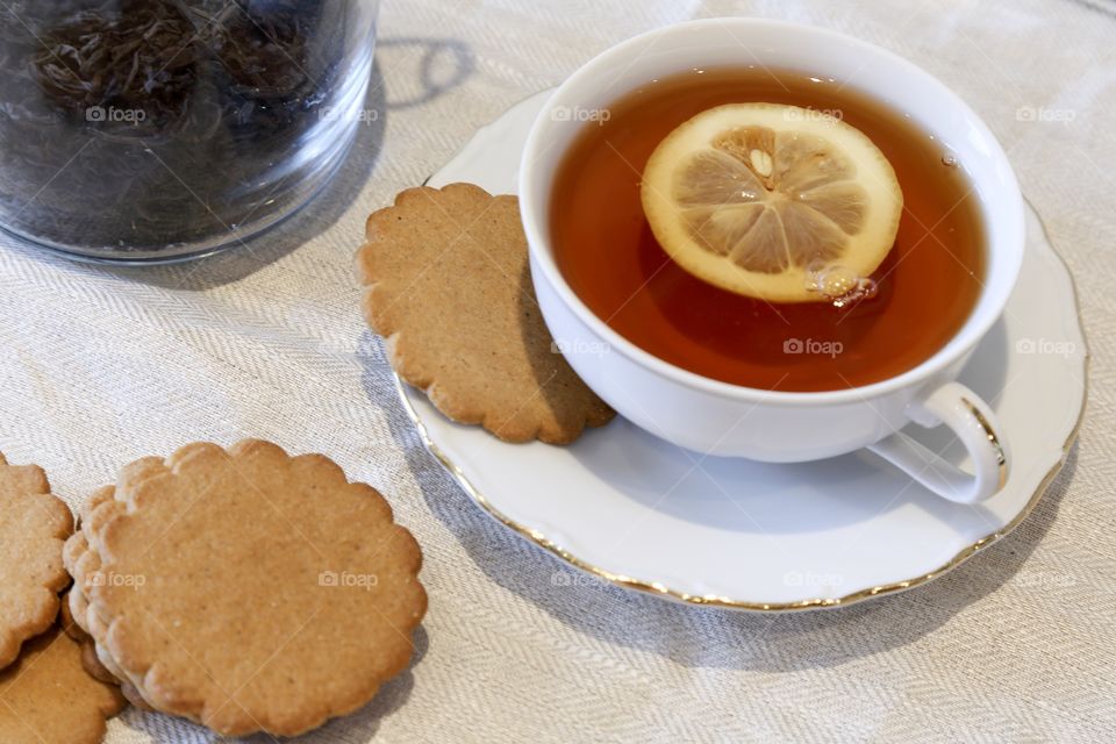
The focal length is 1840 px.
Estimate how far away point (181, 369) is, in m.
0.412
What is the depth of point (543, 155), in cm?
38.3
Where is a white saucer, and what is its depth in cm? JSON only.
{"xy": [772, 506], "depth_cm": 37.9}
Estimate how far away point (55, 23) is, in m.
0.371
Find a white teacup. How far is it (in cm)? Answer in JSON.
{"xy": [767, 409], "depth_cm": 34.7}
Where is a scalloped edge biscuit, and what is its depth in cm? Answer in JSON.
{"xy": [256, 551], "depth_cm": 36.0}
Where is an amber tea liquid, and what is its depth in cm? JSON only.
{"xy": [742, 322], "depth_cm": 38.3}
